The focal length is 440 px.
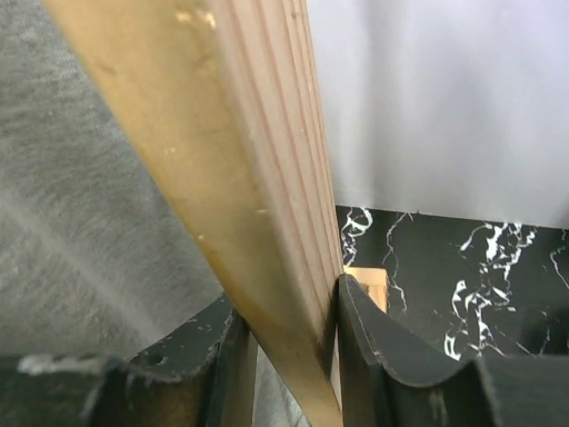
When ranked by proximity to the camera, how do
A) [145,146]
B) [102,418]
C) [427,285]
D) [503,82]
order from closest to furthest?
[102,418], [145,146], [503,82], [427,285]

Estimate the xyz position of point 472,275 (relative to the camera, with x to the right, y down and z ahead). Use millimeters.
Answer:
(170, 56, 383)

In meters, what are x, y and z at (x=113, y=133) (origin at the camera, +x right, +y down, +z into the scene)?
(-0.055, -0.025, 0.142)

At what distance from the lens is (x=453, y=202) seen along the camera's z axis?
1.341 feet

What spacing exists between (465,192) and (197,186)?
14.84 inches

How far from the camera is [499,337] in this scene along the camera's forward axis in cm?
34.6

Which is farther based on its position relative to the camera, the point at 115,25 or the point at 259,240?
the point at 259,240

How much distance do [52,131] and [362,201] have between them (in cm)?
34.8

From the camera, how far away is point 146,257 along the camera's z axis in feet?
0.541

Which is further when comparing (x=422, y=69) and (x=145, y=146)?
(x=422, y=69)

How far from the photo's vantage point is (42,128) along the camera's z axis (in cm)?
12.6

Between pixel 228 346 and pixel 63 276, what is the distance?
0.238 ft

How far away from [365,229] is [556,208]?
0.570 feet

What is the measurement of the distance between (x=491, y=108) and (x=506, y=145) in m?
0.040

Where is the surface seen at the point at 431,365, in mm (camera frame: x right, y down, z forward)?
(25, 25, 70)

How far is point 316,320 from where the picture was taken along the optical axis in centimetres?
10.3

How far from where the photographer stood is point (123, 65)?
0.158ft

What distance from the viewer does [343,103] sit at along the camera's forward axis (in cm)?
34.9

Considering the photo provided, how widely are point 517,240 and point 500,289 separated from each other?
0.056 m

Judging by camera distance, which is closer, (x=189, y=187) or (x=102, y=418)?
(x=102, y=418)

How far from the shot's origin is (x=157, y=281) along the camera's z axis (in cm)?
17.1

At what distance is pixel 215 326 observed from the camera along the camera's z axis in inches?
3.78

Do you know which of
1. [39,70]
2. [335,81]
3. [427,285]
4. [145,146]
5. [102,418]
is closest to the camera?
[102,418]
